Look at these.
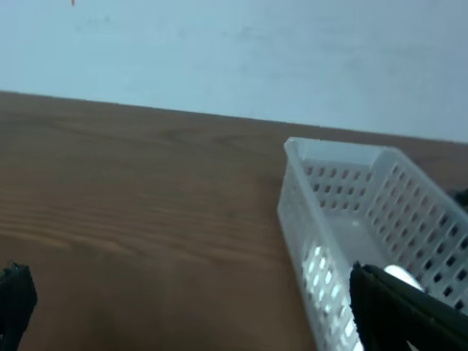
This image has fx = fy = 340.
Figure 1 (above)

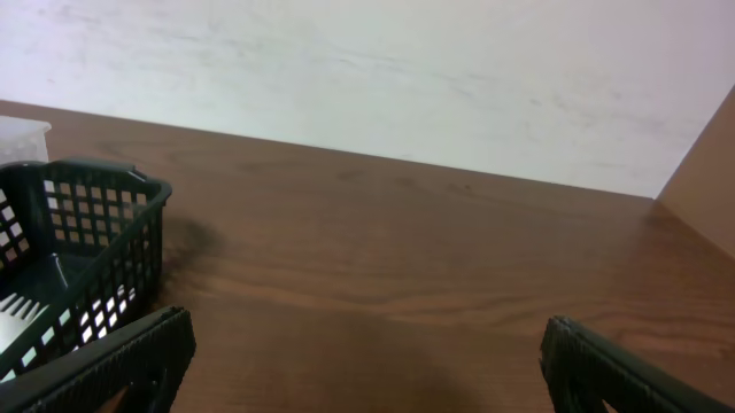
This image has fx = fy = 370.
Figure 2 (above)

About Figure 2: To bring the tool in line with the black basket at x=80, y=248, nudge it left.
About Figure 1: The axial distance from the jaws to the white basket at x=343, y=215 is 0.261 m.
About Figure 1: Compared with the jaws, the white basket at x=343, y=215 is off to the right.
